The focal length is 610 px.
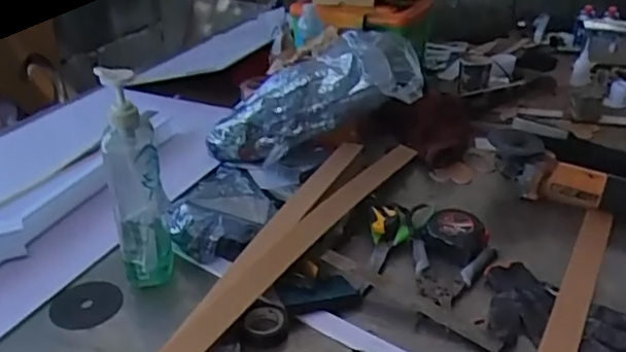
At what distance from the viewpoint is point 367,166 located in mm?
1057

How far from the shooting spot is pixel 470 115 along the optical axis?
1.223 meters

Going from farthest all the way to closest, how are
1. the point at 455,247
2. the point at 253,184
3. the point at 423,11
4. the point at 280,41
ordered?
1. the point at 423,11
2. the point at 280,41
3. the point at 253,184
4. the point at 455,247

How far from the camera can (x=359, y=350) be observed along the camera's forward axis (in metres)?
0.702

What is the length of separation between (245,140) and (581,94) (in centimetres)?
72.4

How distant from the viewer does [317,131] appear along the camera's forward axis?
1056mm

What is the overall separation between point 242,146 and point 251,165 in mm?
37

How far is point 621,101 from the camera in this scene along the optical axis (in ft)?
4.453

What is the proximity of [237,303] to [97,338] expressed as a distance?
0.559 feet

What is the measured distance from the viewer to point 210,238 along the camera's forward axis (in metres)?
0.838

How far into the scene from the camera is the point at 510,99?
52.45 inches

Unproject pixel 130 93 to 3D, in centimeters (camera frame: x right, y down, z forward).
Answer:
(-41.1, -18.6, 136.7)

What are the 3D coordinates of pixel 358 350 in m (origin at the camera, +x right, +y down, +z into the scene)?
(0.053, 0.201, 0.702)

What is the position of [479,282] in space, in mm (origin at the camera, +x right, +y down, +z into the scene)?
(220, 141, 806)

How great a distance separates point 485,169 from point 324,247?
39.1cm

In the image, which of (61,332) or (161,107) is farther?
(161,107)

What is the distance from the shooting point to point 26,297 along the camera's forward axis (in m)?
0.874

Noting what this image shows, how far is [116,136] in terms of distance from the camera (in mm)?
717

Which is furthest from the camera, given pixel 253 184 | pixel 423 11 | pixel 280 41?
pixel 423 11

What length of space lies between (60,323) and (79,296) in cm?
4.5

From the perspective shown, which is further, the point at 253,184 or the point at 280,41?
the point at 280,41

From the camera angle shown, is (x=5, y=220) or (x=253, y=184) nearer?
(x=5, y=220)

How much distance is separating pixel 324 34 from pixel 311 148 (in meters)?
0.247
